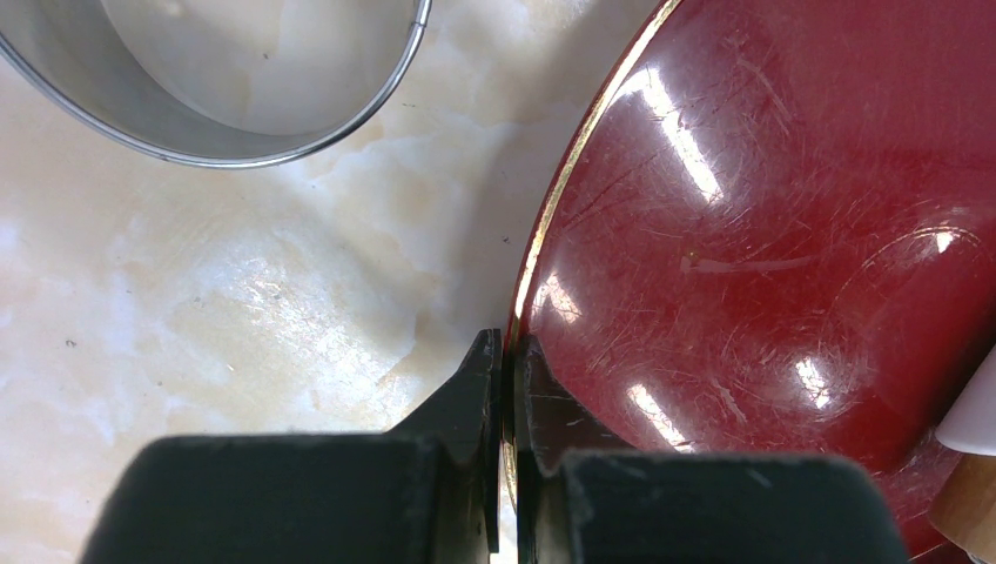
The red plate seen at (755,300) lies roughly 8.1 cm from the fingertips.
